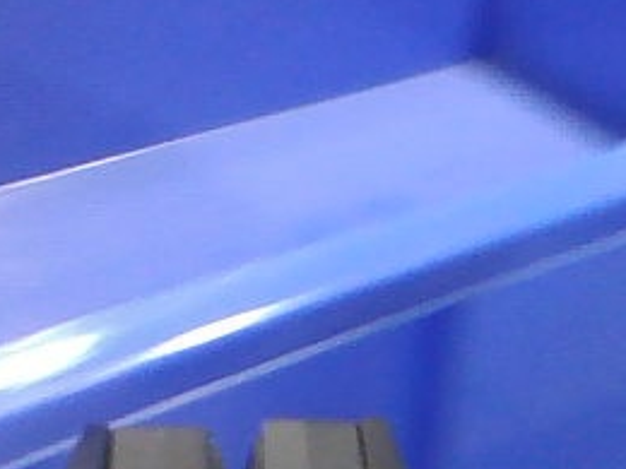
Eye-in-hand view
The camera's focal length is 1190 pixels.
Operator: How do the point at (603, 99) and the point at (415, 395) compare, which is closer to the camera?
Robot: the point at (415, 395)
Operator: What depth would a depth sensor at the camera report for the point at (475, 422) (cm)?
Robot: 30.9 cm
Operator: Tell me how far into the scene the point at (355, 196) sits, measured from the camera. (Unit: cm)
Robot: 57.8 cm
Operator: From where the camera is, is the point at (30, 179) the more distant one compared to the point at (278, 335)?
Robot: yes
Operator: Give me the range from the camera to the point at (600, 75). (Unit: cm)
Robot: 64.7 cm
